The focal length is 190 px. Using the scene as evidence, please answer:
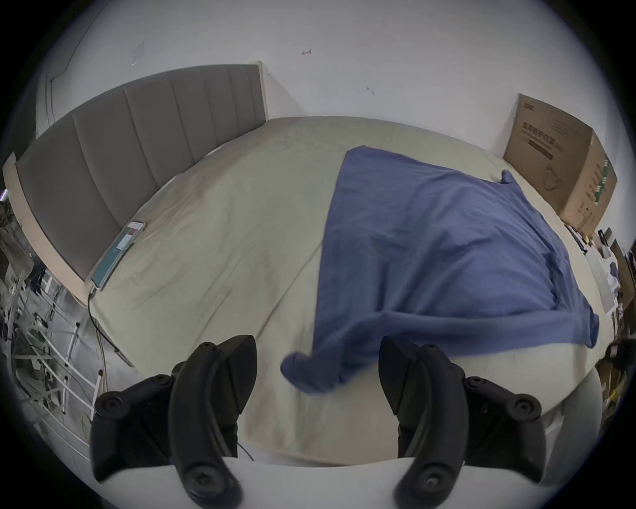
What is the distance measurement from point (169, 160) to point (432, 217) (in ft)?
2.135

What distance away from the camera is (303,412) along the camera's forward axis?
10.7 centimetres

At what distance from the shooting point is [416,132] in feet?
2.132

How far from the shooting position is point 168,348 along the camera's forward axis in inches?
5.23

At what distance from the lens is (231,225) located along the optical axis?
0.826 feet

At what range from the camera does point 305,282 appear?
0.186 m

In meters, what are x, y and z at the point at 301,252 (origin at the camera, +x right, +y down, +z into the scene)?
(-0.019, -0.003, 0.215)

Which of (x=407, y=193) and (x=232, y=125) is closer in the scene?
(x=407, y=193)

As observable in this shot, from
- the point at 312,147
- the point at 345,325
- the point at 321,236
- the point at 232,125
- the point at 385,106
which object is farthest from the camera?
the point at 385,106

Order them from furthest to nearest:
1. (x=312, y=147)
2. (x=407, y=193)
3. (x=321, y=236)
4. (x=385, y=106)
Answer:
(x=385, y=106), (x=312, y=147), (x=407, y=193), (x=321, y=236)

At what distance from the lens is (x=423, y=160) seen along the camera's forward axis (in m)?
0.410

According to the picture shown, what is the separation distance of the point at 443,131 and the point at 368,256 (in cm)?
109.3

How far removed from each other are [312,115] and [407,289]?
3.549ft

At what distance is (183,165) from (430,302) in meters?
0.681

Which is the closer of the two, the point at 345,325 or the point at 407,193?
the point at 345,325

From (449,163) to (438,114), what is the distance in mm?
619

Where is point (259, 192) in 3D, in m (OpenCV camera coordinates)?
(-0.104, -0.110, 0.307)

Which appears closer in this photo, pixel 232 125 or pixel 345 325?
pixel 345 325

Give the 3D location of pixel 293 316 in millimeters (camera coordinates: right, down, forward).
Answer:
(-22, 55, 161)

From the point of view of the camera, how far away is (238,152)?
475 millimetres

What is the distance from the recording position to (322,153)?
1.384ft

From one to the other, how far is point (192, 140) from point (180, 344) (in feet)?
2.018

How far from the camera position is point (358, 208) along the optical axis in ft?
0.866
